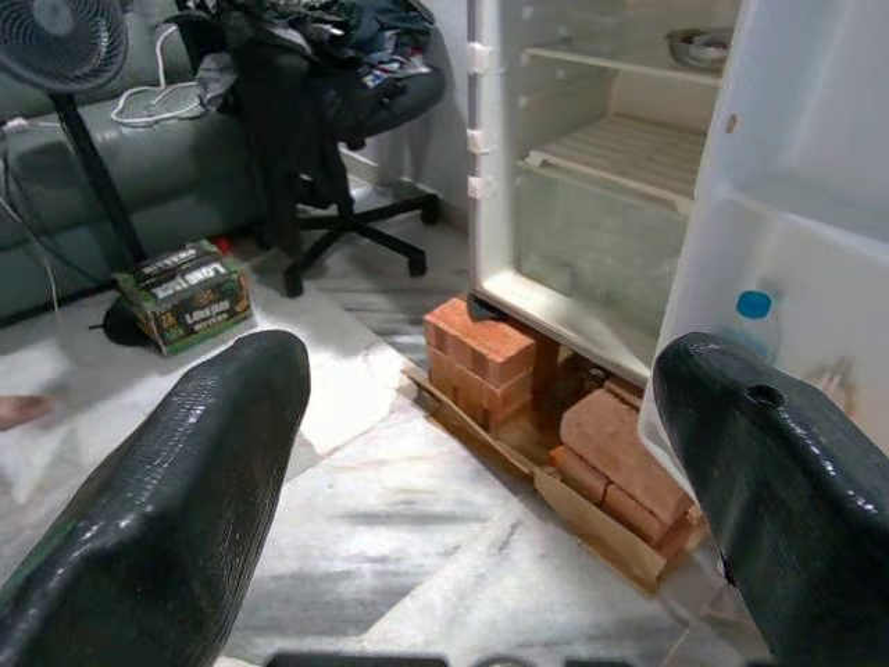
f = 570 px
Q: If this photo were printed on thin paper and viewed from the printed side, on which side would the green box seen at <186, 295> be: right or left?
1: left
2: right
A: 1
Q: Where would you grab the blue cap seen at <754, 305>, its left or right side, to pull it in toward the middle of the image?
1: left
2: right
A: 1
